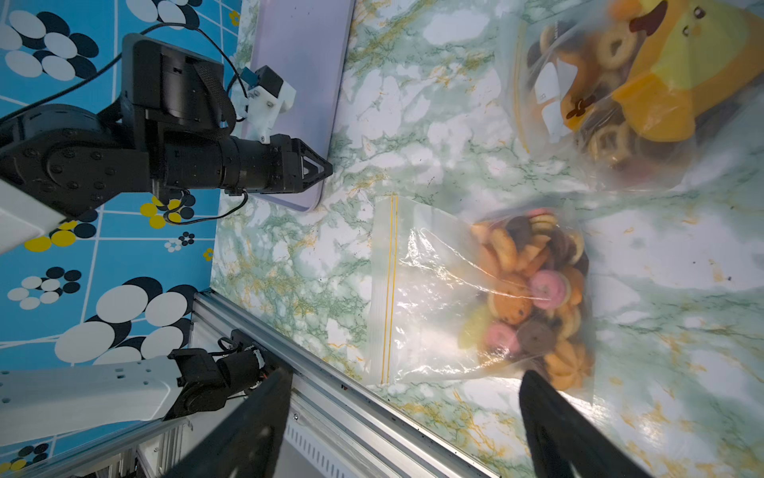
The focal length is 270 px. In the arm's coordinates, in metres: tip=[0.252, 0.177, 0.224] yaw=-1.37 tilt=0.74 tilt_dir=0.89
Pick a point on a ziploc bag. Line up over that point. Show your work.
Ziploc bag: pixel (481, 304)
Spot straight below the gripper: (499, 306)
Offset right in the picture ≈ -0.022 m
Offset up in the picture ≈ -0.003 m
Picture right, in the arm's axes = (cos(yaw), sin(yaw)) = (cos(-1.37), sin(-1.37)) = (0.199, -0.980)
Picture up, in the arm's axes = (-sin(yaw), cos(yaw)) = (0.980, 0.199)
Move = offset right × picture right + offset up × picture up = -0.022 × (0.199, -0.980) + (-0.003) × (0.980, 0.199) = (-0.007, 0.021) m
New position = tip + move = (0.252, 0.177) + (-0.007, 0.021) = (0.245, 0.198) m
Length of the move = √((-0.007)² + 0.021²) = 0.022 m
Lined up before the move (within 0.02 m)? 0.022 ≥ 0.02, so no
